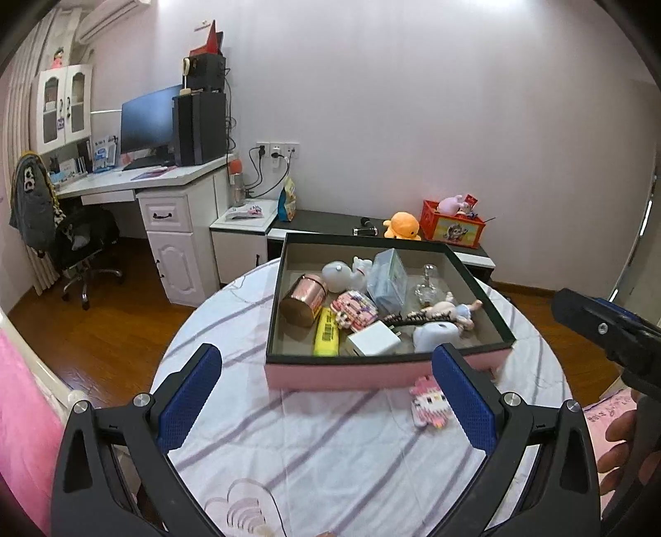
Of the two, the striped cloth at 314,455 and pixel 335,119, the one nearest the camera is the striped cloth at 314,455.
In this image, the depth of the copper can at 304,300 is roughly 28.3 cm.
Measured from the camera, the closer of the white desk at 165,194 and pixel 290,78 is the white desk at 165,194.
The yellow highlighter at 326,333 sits 28.0 cm from the camera.
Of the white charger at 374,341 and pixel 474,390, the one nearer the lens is pixel 474,390.
